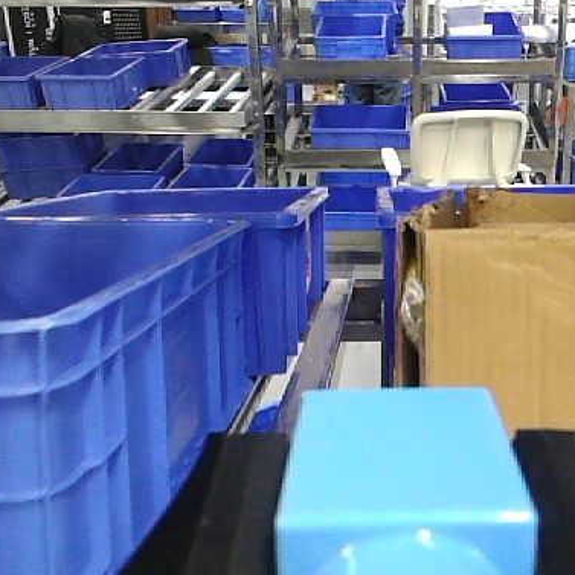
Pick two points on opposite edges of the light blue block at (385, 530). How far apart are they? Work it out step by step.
Physical span ≈ 3.1 cm
Edge pixels: (275, 530), (537, 530)
Apparent span = 537 − 275 = 262 px
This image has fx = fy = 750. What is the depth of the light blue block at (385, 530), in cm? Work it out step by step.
Distance = focal length × physical span / apparent span = 750 × 3.1 / 262 = 8.9 cm
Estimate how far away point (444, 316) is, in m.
0.430
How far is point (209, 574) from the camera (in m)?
0.083
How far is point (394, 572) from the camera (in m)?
0.083
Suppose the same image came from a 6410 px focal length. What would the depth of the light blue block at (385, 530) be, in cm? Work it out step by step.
Distance = focal length × physical span / apparent span = 6410 × 3.1 / 262 = 75.8 cm
